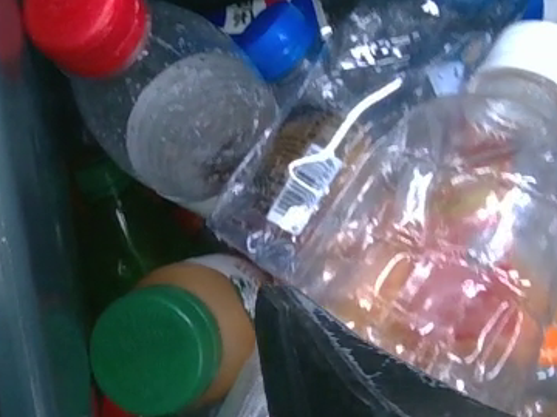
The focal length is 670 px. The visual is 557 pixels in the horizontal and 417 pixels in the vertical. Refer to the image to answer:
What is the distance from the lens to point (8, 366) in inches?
4.07

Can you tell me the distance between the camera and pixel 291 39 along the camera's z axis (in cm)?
24.1

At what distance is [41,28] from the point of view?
0.148 metres

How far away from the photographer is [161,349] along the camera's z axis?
157mm

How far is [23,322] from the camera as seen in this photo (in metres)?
0.104

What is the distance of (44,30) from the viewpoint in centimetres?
14.8

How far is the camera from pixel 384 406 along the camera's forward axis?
85mm

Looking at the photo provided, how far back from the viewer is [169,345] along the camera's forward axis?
157mm

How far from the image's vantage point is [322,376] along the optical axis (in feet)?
0.335
